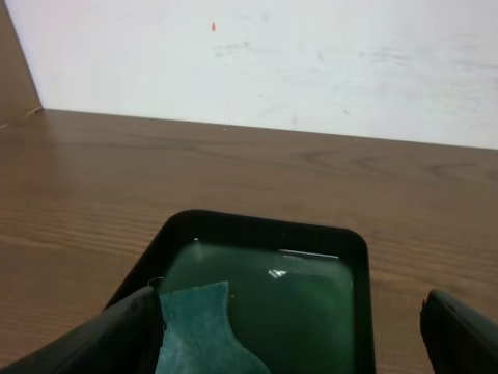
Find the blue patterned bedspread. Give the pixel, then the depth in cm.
I can't find the blue patterned bedspread in this picture.
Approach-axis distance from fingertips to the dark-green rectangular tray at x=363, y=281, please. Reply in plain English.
Estimated 15.3 centimeters.
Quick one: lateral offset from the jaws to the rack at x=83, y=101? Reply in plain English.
I can't find the rack in this picture.
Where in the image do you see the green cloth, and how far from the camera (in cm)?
x=202, y=332, 23.9 centimeters
